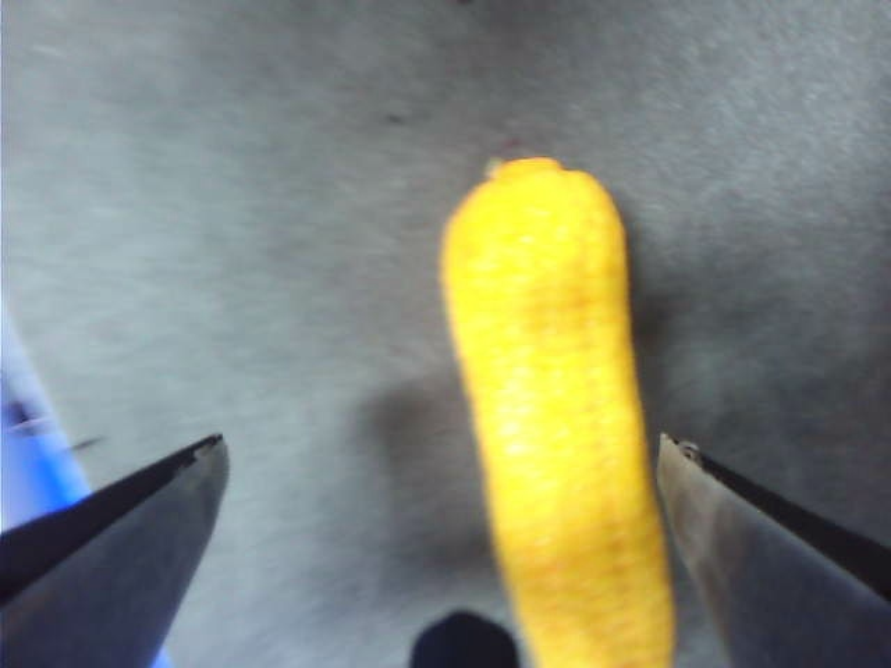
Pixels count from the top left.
The sideways and vertical offset from the gripper's axis to the corn at pixel (557, 419) is 0.8 inches to the right and 0.3 inches up.
